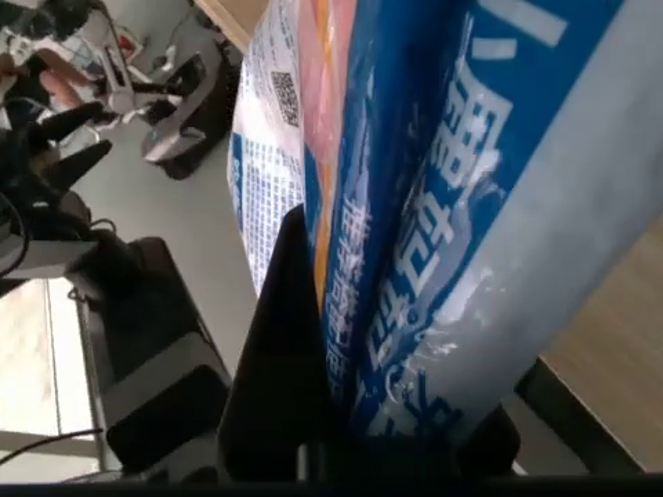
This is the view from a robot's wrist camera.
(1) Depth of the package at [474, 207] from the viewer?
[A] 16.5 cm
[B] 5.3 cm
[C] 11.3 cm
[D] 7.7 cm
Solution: B
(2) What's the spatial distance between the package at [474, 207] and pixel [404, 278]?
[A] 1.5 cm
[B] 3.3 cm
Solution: A
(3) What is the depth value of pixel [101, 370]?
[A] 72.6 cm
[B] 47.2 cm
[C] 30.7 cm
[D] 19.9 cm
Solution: B
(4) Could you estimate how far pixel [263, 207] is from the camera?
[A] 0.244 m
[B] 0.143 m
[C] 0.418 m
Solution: B
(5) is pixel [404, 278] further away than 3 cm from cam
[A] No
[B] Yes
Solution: B
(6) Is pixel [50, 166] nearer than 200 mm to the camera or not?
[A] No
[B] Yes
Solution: A
